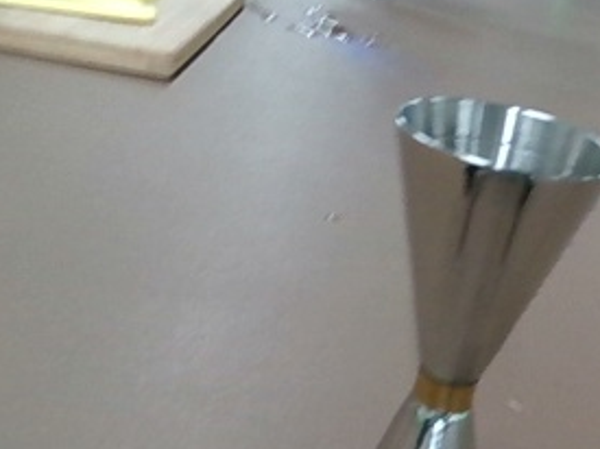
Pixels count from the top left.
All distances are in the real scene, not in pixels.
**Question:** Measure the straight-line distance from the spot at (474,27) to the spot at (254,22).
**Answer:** ~352mm

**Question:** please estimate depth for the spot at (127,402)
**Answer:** ~260mm

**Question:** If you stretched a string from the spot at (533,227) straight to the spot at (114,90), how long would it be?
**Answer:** ~431mm

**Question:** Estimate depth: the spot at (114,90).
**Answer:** ~552mm

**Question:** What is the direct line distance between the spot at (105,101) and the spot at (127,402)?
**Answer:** ~301mm

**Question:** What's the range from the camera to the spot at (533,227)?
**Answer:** ~160mm

